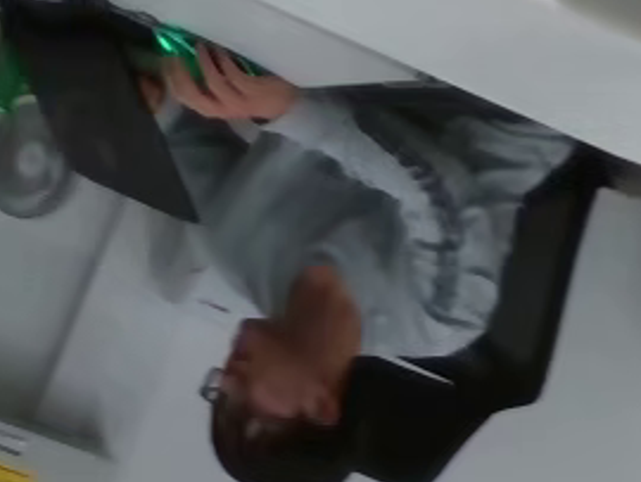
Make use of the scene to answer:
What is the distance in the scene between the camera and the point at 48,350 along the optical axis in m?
3.127

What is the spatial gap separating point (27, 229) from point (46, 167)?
0.189 metres

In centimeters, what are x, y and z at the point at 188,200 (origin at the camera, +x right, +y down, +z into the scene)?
(-16.1, -5.0, 176.3)

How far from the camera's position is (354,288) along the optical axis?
210.5 centimetres

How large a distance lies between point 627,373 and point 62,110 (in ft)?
6.342

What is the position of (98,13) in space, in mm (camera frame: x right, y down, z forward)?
(-256, -265, 1658)

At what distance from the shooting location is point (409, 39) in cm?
67.9

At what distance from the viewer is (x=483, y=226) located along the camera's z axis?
205.6 cm

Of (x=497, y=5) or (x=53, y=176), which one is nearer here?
(x=497, y=5)

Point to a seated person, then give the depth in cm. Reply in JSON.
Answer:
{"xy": [364, 255], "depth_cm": 209.5}

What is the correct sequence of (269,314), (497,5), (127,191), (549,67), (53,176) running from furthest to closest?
(53,176), (269,314), (127,191), (549,67), (497,5)

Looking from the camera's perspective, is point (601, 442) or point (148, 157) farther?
point (601, 442)

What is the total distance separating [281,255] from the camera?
2100 mm

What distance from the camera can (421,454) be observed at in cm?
227.1

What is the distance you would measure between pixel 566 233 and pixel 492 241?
0.657 feet

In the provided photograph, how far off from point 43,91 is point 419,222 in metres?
0.544

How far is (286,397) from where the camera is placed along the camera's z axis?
2099 mm

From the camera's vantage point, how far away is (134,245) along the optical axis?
3134 millimetres
